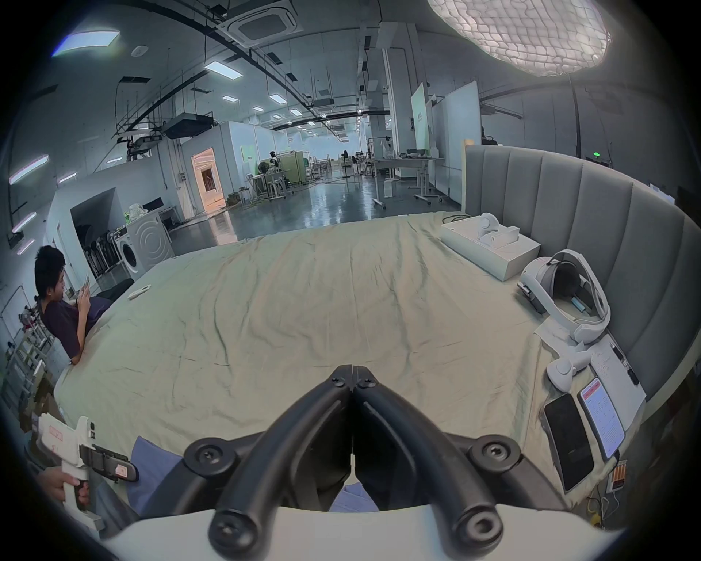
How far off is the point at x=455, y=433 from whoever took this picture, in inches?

8.1 in

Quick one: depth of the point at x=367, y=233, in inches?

32.1 in

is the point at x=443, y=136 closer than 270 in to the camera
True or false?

True

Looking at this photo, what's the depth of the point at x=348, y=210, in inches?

126.1 in

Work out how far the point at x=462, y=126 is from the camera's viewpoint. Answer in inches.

81.4 in

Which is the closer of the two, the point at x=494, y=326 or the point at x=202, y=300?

The point at x=494, y=326

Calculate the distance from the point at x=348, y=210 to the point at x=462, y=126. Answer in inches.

85.4 in

